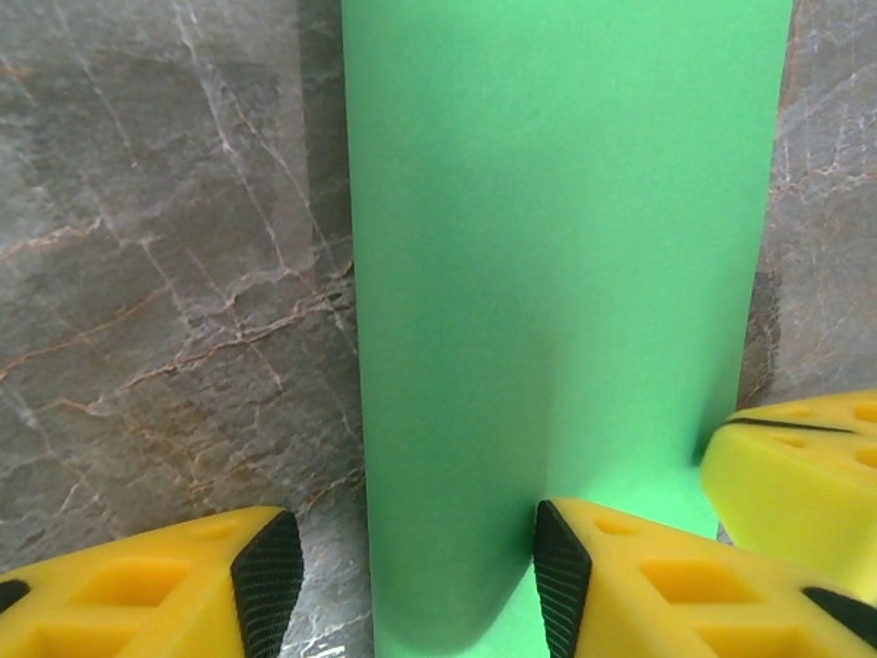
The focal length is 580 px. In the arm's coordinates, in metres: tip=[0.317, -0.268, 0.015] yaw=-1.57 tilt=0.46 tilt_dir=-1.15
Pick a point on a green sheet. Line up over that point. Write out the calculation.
Green sheet: pixel (561, 118)
Where the gripper would land: (410, 522)
Offset right in the picture: about 0.026 m
Offset up in the picture: about 0.062 m
Picture right, in the arm's axes = (cos(yaw), sin(yaw)) = (cos(-1.57), sin(-1.57)) = (0.001, -1.000)
Picture up, in the arm's axes = (-sin(yaw), cos(yaw)) = (1.000, 0.001)
Move = offset right * picture right + offset up * picture up = 0.026 * (0.001, -1.000) + 0.062 * (1.000, 0.001) = (0.062, -0.026) m
Goal = tip + move = (0.317, -0.268) + (0.062, -0.026) = (0.379, -0.294) m
Distance to move = sqrt(0.062^2 + (-0.026)^2) = 0.067 m
Lined up before the move (within 0.02 m)? 0.067 >= 0.02, so no
